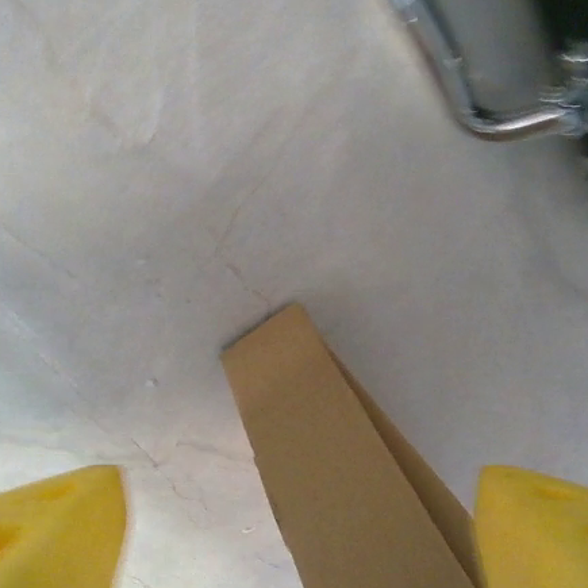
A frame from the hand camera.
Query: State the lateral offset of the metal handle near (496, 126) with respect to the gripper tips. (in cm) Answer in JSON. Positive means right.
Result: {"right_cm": 7.1}
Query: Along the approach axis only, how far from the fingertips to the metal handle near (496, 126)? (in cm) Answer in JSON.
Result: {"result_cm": 12.8}
